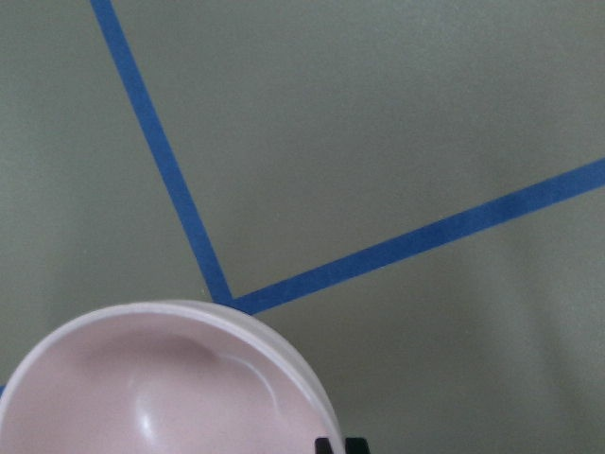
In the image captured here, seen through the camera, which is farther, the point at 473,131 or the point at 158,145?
the point at 158,145

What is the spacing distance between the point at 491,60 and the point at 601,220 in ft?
0.252

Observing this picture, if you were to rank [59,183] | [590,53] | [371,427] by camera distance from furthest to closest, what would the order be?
[59,183], [371,427], [590,53]

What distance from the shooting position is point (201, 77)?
7.89 inches

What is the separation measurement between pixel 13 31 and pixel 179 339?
0.179 m

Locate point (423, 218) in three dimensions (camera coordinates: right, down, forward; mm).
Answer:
(51, -3, 184)

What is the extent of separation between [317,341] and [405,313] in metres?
0.042

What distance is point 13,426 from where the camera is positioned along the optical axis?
159mm

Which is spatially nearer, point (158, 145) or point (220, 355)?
point (220, 355)

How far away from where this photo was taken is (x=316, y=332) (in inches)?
7.88

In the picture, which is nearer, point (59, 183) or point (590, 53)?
point (590, 53)

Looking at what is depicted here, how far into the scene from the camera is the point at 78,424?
0.173 metres

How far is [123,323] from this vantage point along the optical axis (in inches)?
6.74

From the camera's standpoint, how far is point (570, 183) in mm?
172

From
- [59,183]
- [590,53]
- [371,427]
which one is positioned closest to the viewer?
[590,53]

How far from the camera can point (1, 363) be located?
0.236 meters

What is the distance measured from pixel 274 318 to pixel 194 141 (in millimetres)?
91

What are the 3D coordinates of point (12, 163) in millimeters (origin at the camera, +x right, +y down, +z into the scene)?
(-150, -32, 225)

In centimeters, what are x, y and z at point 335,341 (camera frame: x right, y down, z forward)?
(1.5, 5.3, 19.8)

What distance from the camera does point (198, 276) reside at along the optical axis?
20.8 centimetres

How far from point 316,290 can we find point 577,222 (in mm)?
110

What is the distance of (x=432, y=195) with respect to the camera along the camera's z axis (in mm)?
182

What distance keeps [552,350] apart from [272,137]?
148 mm
